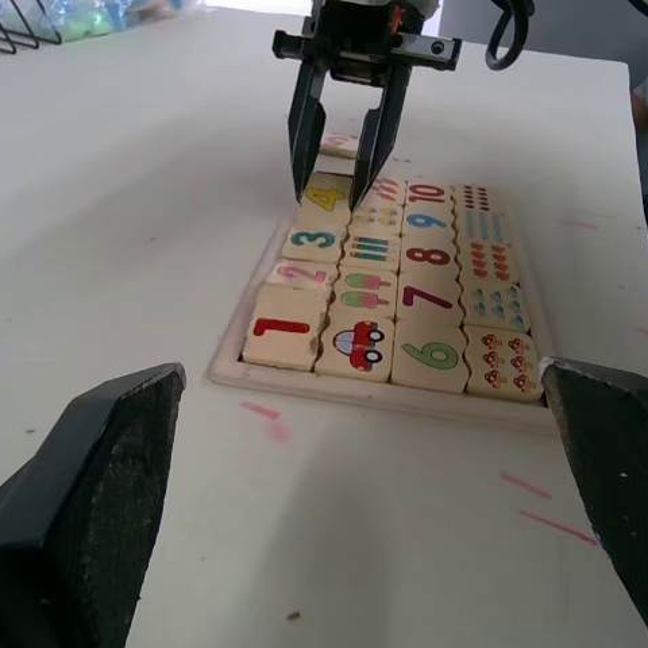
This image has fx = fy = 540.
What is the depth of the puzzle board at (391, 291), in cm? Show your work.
Actual size ≈ 13.2 cm
Edges: (255, 270), (543, 315)
Size in pixels = √((543 − 255)² + (315 − 270)²) = 291 px
Distance = focal length × actual size ÷ size in pixels = 540 × 13.2 ÷ 291 = 24.5 cm
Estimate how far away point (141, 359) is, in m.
0.204
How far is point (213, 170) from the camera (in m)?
0.341
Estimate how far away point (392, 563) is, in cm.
14.7
